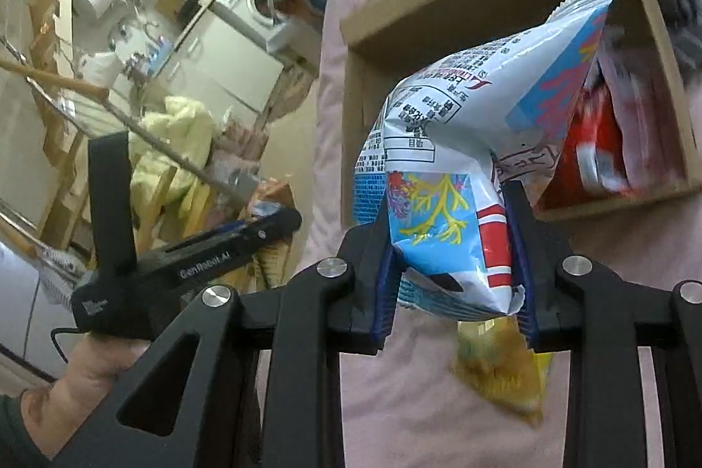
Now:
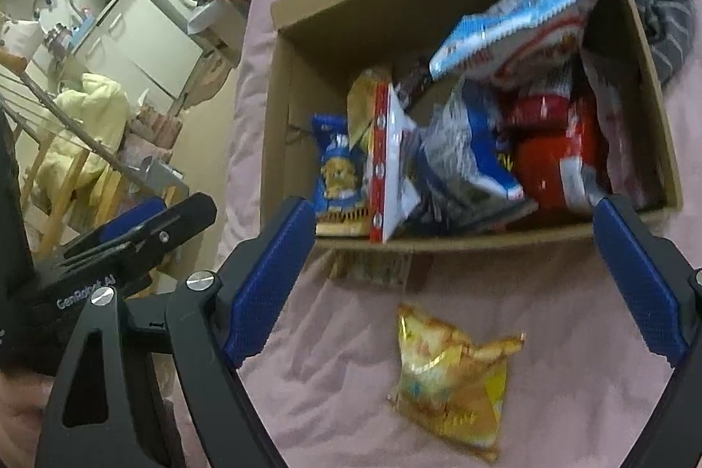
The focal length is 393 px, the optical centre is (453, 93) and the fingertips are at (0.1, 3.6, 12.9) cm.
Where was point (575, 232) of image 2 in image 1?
[591, 208]
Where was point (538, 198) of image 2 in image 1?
[563, 179]
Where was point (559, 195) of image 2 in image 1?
[577, 177]
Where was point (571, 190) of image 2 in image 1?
[586, 173]
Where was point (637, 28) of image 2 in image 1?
[651, 22]
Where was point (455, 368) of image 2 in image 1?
[503, 334]
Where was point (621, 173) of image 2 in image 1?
[642, 155]
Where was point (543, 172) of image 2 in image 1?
[566, 157]
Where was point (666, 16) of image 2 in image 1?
[696, 1]
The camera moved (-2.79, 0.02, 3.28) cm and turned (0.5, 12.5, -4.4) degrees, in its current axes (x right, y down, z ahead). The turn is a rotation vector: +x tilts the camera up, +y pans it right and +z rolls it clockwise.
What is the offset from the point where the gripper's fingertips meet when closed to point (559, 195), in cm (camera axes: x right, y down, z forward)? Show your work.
Same point in image 1: (577, 177)
Lens distortion: too large to triangulate
Estimated depth ≈ 22.6 cm
Right of the camera ≈ 6.4 cm
Down from the camera ≈ 6.1 cm
From the fingertips = (right, down, depth) − fingertips = (6.4, 6.1, 22.6) − (0.1, 3.6, 12.9) = (6.3, 2.5, 9.7) cm
Would the fingertips close on that exact spot? no
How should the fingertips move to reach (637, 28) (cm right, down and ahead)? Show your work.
Same point in image 1: (651, 22)
Lens distortion: significant, but it mostly cancels in the depth
Corrected for the turn = (651, 22) rotated by (-0.5, -12.5, 4.4) degrees = (557, 42)
Disparity in x = 557 − 637 = -80 px
Pixels from centre = 557 − 453 = 104 px
Depth = (focal length × move right − pixels from centre × move ahead) / disparity = (393 × (-2.79) − 104 × 3.28) / (-80) = (-1096.47 − 341.12) / (-80) = -1437.59 / (-80) = 18.0 cm
Right of the camera ≈ 9.2 cm
Down from the camera ≈ -3.3 cm
From the fingertips = (right, down, depth) − fingertips = (9.2, -3.3, 18.0) − (0.1, 3.6, 12.9) = (9.1, -6.9, 5.1) cm
Would the fingertips close on that exact spot? no
